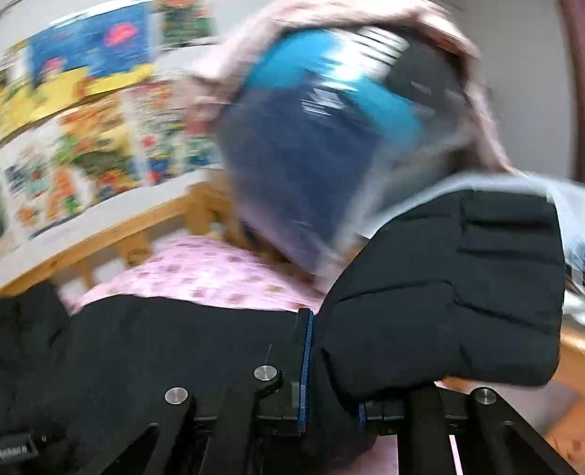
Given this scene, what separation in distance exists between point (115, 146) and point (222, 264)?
0.769 metres

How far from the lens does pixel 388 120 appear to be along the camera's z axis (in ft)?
1.160

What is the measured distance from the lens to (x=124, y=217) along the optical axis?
95.4 centimetres

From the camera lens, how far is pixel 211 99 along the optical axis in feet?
1.303

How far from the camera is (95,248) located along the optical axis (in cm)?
85.9

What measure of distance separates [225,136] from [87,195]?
78.2 centimetres

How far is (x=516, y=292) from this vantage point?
0.084m

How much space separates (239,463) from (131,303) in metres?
0.401

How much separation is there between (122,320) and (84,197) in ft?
2.517

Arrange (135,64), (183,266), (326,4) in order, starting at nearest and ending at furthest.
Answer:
1. (326,4)
2. (183,266)
3. (135,64)

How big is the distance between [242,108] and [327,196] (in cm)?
16.8

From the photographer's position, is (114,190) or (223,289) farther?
(114,190)

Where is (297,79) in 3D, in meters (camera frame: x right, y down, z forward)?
(0.001, -0.199, 0.330)

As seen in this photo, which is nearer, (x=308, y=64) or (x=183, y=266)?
(x=308, y=64)

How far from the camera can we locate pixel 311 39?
0.331 meters

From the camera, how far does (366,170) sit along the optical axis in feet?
1.221

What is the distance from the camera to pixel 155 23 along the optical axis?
0.807m

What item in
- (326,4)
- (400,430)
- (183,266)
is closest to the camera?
(400,430)

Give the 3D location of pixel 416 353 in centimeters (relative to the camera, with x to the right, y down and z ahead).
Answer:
(3.8, 3.7, 8.1)

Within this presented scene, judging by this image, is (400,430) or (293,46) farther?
(293,46)

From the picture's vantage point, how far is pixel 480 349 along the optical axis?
75 mm

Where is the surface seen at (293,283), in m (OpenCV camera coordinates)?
(0.001, 0.062, 0.388)

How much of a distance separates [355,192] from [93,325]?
0.420m
